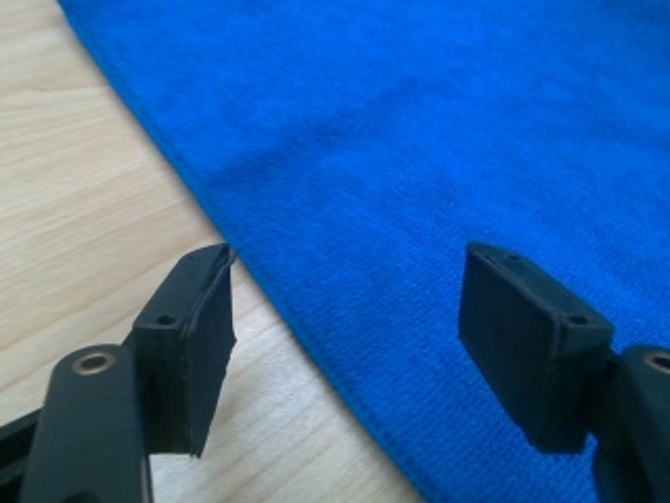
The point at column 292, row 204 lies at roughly 6.3 inches from the camera.
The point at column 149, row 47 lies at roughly 7.7 inches from the camera.
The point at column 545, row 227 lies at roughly 6.7 inches from the camera.
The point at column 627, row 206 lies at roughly 7.2 inches from the camera.
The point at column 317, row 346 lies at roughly 5.3 inches from the camera.
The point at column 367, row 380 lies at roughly 5.1 inches from the camera.
